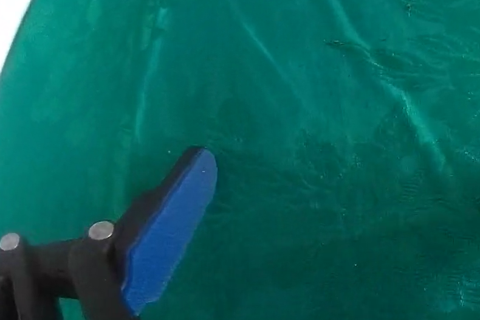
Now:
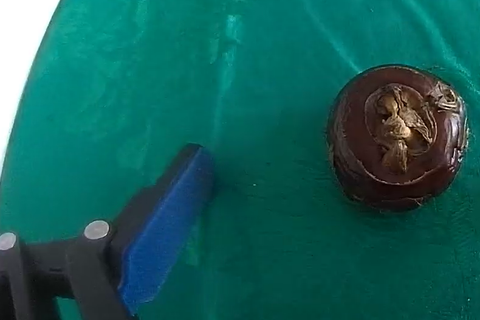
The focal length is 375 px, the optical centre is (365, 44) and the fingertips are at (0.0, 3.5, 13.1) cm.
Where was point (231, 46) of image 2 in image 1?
[160, 34]
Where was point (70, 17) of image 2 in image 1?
[37, 19]
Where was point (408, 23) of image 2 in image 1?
[315, 4]
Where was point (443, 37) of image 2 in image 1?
[347, 15]
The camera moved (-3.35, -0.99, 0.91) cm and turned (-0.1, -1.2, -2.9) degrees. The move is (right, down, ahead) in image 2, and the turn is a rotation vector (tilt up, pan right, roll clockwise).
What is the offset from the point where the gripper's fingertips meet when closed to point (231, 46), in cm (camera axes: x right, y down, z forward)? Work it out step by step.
Same point in image 1: (160, 34)
Lens distortion: too large to triangulate
Estimated depth ≈ 14.0 cm
Right of the camera ≈ -5.2 cm
Down from the camera ≈ 0.1 cm
Offset = (right, down, depth) - fingertips = (-5.2, 0.1, 14.0) - (0.0, 3.5, 13.1) = (-5.2, -3.4, 0.9) cm
Is that point where the fingertips would close? no
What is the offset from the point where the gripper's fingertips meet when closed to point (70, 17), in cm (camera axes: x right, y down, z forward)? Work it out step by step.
Same point in image 1: (37, 19)
Lens distortion: too large to triangulate
Estimated depth ≈ 15.1 cm
Right of the camera ≈ -15.4 cm
Down from the camera ≈ -1.4 cm
Offset = (right, down, depth) - fingertips = (-15.4, -1.4, 15.1) - (0.0, 3.5, 13.1) = (-15.4, -4.9, 2.0) cm
Is that point where the fingertips would close? no
